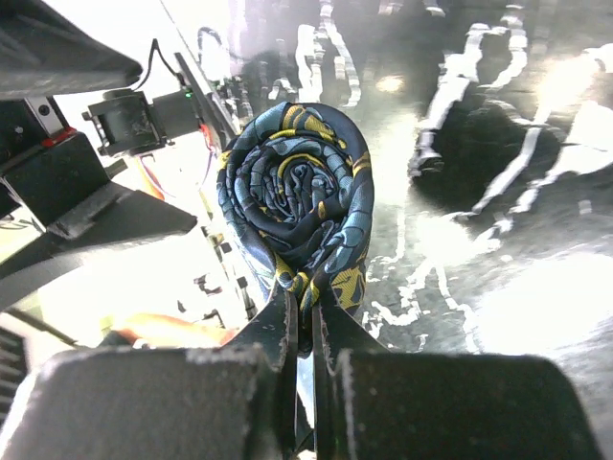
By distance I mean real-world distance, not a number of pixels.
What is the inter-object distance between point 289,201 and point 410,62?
7.0cm

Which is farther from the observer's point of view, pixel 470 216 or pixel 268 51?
pixel 268 51

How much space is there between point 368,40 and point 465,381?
15.7 centimetres

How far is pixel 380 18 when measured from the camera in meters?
0.15

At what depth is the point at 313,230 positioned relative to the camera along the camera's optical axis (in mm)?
133

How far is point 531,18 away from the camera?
0.10 meters

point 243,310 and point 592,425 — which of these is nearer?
point 592,425

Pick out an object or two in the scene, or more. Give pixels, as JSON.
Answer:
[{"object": "coiled navy teal-and-gold fabric tie", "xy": [297, 206]}]

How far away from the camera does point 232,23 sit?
307 mm

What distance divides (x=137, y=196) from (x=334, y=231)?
0.522 ft

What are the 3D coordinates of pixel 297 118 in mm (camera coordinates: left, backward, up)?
(5, -147, 45)

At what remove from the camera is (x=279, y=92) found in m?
0.27

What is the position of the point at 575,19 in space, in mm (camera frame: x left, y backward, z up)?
(-62, -87, 50)

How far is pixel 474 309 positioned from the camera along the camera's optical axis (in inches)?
6.39

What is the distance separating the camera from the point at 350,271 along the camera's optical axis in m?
0.12

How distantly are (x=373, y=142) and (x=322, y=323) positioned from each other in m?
0.12

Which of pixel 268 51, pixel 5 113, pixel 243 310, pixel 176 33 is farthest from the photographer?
pixel 243 310

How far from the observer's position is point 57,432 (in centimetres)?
3.0
